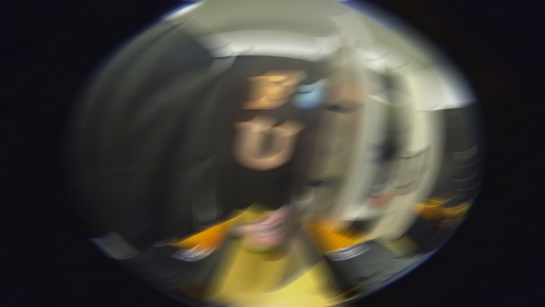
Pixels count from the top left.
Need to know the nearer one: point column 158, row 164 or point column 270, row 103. point column 158, row 164
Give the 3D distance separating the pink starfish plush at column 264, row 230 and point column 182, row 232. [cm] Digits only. 67.8
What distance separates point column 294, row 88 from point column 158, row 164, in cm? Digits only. 96.7
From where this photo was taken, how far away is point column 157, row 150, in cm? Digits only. 51.5
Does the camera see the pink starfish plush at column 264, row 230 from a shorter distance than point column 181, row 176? Yes
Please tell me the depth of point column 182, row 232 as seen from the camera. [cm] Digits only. 64.6
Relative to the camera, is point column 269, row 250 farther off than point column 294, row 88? No
